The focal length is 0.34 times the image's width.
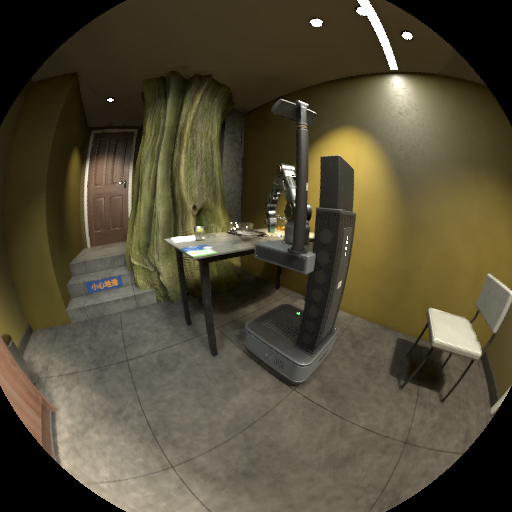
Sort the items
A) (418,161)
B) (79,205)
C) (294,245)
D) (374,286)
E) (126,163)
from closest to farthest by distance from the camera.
(294,245)
(418,161)
(374,286)
(79,205)
(126,163)

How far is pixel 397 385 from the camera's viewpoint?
2.071ft

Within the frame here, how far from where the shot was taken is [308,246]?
0.840m

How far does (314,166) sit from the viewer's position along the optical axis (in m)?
1.577

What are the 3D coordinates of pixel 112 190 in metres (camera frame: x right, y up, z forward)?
(-2.402, 1.096, 2.043)

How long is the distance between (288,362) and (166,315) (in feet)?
3.996

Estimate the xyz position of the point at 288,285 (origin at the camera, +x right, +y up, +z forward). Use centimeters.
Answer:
(40.7, -36.9, 211.8)

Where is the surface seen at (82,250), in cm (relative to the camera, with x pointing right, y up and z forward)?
(-277.4, 8.8, 176.7)

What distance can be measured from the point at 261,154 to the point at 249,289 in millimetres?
1795

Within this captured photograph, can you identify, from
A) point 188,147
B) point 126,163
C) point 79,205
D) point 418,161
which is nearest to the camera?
point 418,161

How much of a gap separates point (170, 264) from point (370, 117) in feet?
8.193

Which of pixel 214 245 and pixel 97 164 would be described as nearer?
pixel 214 245

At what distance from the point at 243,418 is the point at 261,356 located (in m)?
0.414

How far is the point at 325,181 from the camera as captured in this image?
623 millimetres

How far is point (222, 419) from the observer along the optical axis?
587 millimetres

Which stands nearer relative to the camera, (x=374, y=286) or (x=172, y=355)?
(x=172, y=355)

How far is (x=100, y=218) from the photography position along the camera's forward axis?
79.11 inches

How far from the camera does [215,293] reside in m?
1.956

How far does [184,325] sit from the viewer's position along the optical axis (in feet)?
4.383

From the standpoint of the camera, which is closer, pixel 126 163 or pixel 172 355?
pixel 172 355

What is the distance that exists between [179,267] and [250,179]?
1.692 metres

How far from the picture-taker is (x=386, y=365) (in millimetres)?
828

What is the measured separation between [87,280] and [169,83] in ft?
7.521
